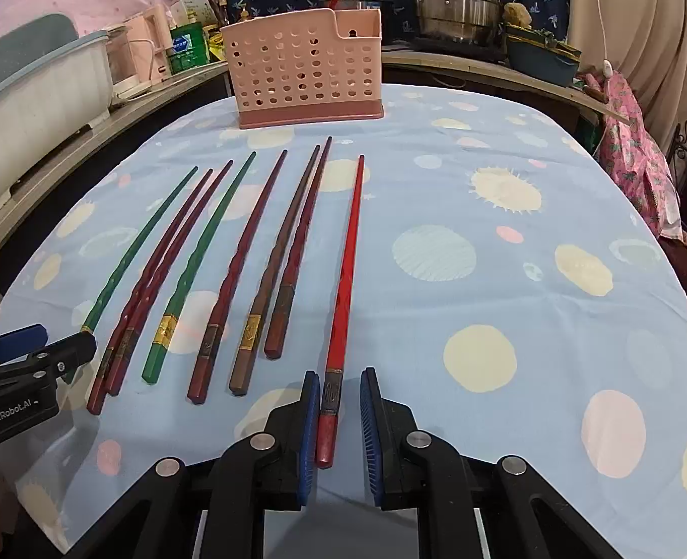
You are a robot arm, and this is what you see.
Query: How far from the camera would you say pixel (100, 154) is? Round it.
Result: Estimated at 0.36 metres.
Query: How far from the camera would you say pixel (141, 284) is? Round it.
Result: Estimated at 0.17 metres.
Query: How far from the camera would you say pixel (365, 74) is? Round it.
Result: Estimated at 0.31 metres.
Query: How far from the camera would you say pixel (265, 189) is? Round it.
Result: Estimated at 0.23 metres.
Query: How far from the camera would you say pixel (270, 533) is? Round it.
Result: Estimated at 0.08 metres.
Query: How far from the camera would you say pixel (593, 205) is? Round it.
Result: Estimated at 0.21 metres.
